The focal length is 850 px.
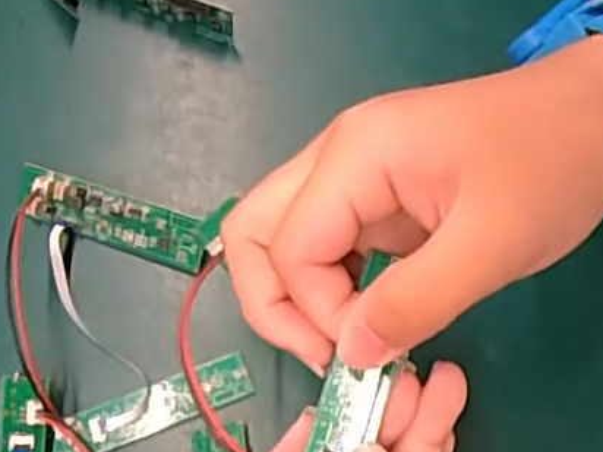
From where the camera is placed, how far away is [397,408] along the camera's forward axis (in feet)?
0.765

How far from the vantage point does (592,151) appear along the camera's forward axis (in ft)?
0.721

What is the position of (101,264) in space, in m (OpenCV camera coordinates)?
(-0.082, 0.016, 0.345)

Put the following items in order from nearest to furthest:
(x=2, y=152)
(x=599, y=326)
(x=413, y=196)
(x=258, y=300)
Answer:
1. (x=413, y=196)
2. (x=258, y=300)
3. (x=599, y=326)
4. (x=2, y=152)

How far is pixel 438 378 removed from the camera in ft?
0.769

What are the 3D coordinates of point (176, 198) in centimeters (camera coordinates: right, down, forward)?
(-5.3, -1.2, 35.6)

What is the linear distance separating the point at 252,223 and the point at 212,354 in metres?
0.108

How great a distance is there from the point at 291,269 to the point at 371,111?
0.045 m

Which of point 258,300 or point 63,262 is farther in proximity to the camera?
point 63,262

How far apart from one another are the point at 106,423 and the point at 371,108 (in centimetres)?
17.3

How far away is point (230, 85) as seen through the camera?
369mm

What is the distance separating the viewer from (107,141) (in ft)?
1.193

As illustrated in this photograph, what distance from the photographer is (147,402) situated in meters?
0.321

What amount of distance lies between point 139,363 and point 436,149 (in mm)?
169

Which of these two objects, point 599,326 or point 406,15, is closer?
point 599,326

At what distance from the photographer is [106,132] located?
1.199ft

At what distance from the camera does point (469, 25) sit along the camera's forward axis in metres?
0.380

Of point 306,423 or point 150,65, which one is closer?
point 306,423

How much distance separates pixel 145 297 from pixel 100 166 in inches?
2.47

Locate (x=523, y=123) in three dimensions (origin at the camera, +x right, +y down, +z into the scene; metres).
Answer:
(0.056, -0.026, 0.217)

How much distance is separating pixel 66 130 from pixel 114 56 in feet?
0.143

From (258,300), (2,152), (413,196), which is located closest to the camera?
(413,196)

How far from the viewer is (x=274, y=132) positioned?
36.5 centimetres
